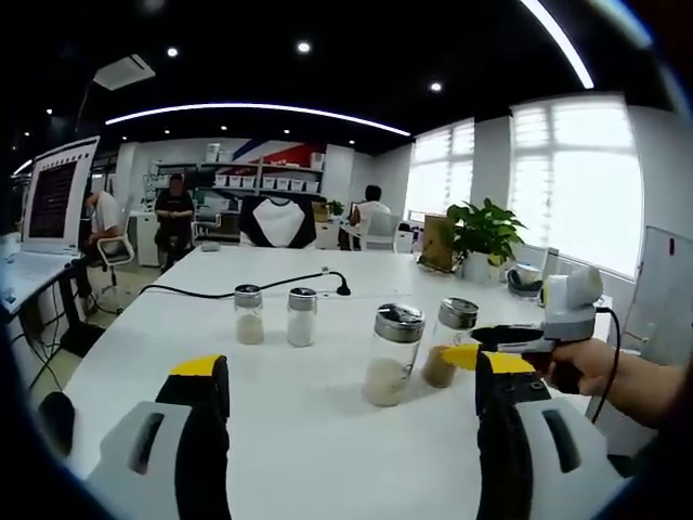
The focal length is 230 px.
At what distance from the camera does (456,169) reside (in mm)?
3041

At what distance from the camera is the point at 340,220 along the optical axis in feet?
10.349

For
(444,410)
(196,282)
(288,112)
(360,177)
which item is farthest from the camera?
(360,177)

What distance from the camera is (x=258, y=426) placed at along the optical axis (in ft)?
0.567

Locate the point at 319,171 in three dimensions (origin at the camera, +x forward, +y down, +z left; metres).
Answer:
(4.817, -1.930, 0.781)

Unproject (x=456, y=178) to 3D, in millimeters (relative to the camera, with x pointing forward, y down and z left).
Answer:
(3046, -1200, -1531)

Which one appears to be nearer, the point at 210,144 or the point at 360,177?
the point at 210,144

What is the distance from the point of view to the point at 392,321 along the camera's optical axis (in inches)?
8.45

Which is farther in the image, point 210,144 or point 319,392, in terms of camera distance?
point 210,144

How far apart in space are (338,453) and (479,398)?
0.547 feet

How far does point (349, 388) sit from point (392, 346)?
10.2 cm

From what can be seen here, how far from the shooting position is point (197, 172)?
2850 millimetres

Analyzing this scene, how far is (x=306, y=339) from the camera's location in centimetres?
33.9

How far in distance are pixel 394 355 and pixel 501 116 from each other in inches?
127.19

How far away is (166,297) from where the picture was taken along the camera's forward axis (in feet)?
1.246

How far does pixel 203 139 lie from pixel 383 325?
19.205ft

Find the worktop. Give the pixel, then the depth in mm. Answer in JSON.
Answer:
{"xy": [324, 433], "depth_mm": 182}

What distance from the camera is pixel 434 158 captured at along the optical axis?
351.5 cm
